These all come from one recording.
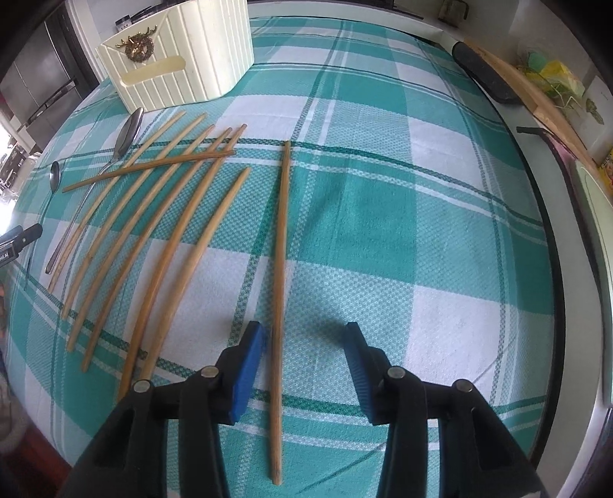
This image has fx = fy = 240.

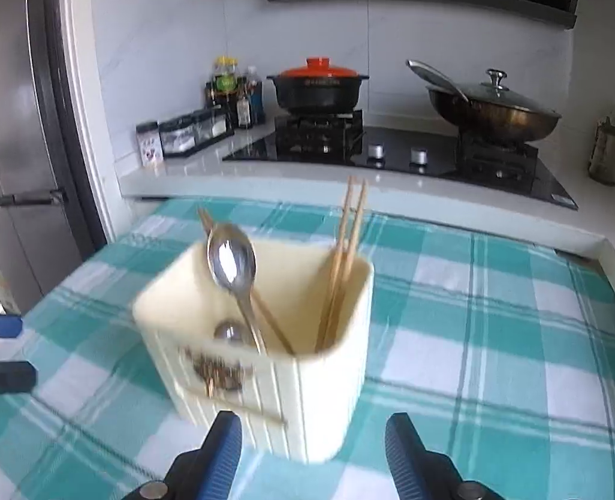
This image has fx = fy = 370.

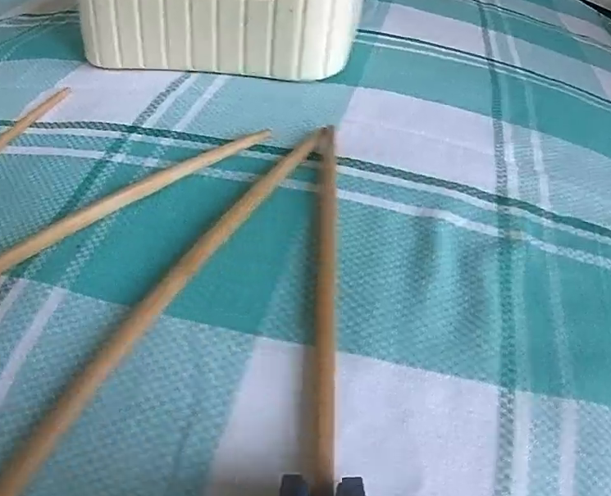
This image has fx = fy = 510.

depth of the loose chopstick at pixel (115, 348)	143 millimetres
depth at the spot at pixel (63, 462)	118 millimetres
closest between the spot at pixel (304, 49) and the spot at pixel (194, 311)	The spot at pixel (194, 311)
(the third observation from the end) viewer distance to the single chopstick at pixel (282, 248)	140 millimetres
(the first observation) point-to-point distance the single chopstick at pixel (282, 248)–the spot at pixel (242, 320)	48 millimetres
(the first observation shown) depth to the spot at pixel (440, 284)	132 millimetres
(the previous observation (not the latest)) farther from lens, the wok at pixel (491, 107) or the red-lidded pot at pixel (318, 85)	The red-lidded pot
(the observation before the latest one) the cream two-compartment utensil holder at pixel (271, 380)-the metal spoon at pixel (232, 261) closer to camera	The cream two-compartment utensil holder
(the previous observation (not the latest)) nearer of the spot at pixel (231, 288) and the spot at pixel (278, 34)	The spot at pixel (231, 288)
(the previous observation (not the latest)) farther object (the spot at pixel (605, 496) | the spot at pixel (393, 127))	The spot at pixel (393, 127)
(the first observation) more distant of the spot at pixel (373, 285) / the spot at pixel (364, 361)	The spot at pixel (373, 285)
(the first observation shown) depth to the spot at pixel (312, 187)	156 millimetres
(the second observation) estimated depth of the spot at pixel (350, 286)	290 millimetres
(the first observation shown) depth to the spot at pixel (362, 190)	154 millimetres
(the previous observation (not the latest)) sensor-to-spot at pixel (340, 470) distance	257 millimetres
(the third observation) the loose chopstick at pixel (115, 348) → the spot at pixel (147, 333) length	11 millimetres
